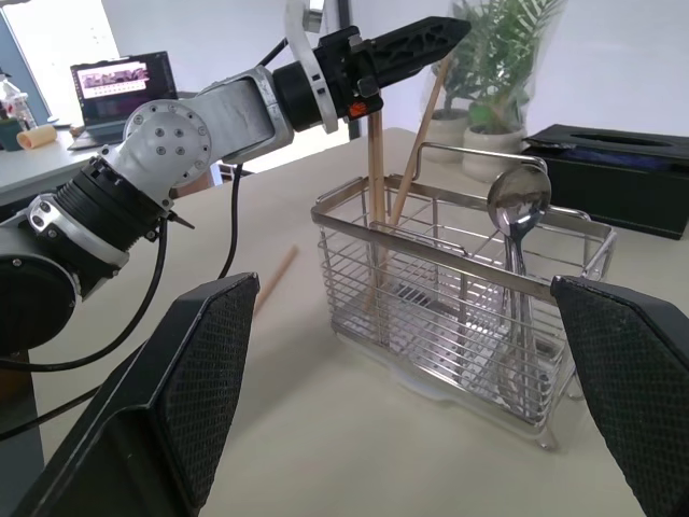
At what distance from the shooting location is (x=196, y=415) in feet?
0.219

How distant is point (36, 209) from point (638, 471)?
1.012 feet

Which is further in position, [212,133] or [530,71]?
[530,71]

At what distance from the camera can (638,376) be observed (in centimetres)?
7.1

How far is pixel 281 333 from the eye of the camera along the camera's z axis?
42.0 cm

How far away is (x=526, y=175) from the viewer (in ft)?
0.830

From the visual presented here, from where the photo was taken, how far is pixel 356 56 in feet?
0.906

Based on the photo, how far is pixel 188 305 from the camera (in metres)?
0.076

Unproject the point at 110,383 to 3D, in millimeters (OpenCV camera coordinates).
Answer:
(-33, 18, 61)

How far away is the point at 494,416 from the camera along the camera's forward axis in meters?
0.305

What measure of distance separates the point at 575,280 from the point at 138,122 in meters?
0.260

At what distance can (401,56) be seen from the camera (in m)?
0.280

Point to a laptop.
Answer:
(122, 87)

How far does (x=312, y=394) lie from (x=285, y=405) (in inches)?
0.93

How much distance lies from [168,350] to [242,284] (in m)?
0.032

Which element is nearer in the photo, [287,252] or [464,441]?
[464,441]

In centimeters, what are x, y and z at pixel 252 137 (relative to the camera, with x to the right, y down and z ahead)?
(-5.9, -8.2, 28.8)

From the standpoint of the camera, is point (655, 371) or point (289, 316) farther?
point (289, 316)
